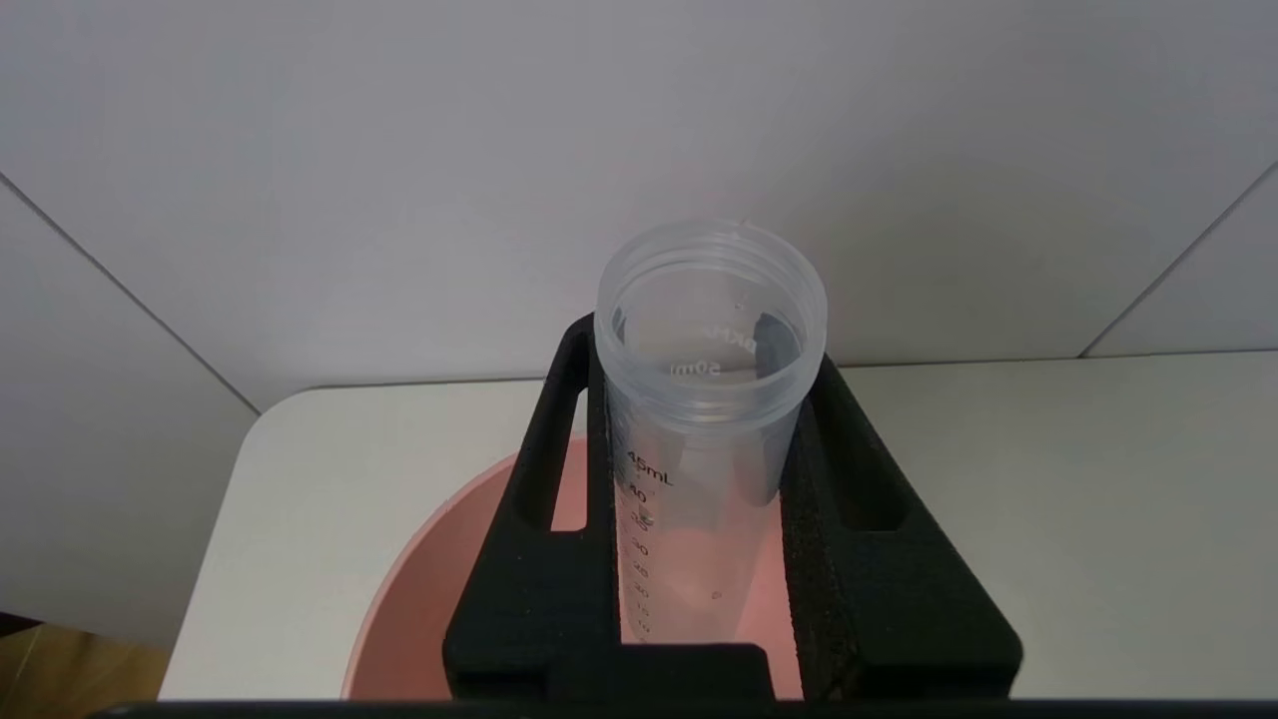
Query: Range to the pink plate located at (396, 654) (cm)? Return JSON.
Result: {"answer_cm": 18.3}
